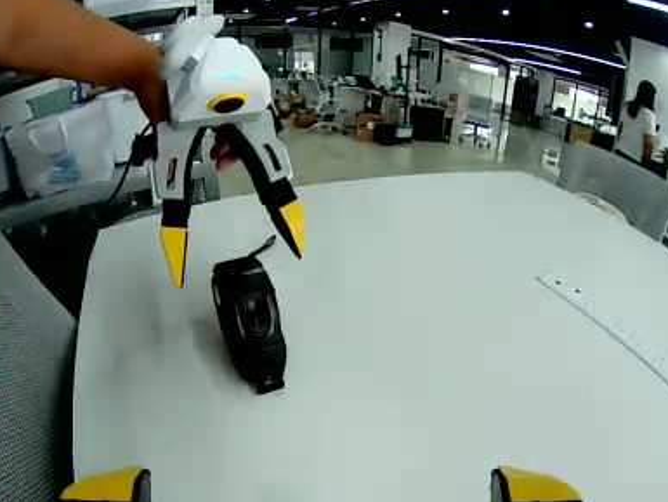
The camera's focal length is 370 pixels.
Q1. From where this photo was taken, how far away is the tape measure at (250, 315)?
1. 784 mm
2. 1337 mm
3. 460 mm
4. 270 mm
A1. 4

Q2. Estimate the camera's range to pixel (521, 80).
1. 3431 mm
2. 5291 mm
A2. 2

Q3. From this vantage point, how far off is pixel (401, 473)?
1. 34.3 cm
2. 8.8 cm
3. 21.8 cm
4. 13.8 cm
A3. 3

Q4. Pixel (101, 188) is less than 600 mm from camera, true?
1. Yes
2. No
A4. 2

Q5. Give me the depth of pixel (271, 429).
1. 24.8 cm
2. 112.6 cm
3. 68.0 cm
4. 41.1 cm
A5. 1

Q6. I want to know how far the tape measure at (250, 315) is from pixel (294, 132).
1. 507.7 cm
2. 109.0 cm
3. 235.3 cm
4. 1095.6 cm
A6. 1

